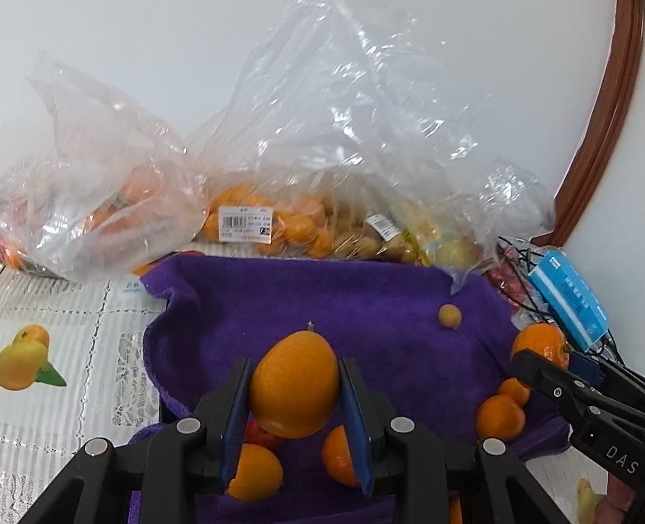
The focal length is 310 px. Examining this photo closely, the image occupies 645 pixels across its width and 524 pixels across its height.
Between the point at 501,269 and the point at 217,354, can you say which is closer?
the point at 217,354

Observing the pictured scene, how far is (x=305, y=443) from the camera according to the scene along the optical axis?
0.576 ft

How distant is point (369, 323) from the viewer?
0.28 m

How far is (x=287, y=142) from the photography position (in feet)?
0.56

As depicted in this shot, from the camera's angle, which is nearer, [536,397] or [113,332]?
[113,332]

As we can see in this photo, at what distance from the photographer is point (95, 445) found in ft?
0.18

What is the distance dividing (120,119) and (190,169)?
6.1 centimetres

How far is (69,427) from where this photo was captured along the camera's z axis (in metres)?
0.13

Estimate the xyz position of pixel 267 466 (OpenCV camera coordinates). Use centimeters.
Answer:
(-2.6, 10.6, 13.5)

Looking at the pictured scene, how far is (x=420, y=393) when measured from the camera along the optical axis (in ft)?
0.76

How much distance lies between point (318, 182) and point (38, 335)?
288 millimetres

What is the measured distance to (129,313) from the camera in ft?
0.70

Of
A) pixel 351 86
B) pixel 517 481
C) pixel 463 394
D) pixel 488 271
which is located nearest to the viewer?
pixel 517 481

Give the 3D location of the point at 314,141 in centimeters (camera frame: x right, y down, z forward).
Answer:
(-0.3, -6.6, 16.3)

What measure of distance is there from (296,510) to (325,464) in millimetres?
34

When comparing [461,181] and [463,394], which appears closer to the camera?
[461,181]

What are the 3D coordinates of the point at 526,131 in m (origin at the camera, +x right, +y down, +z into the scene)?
(0.368, -0.239, 0.435)

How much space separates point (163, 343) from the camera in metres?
0.17

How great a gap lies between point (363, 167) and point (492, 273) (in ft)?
1.03

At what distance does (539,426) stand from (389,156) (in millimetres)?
251

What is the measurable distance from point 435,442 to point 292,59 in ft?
0.69

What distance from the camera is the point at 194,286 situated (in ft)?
0.74

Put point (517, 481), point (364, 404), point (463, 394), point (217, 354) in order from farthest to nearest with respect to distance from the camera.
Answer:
point (463, 394) > point (217, 354) > point (364, 404) > point (517, 481)
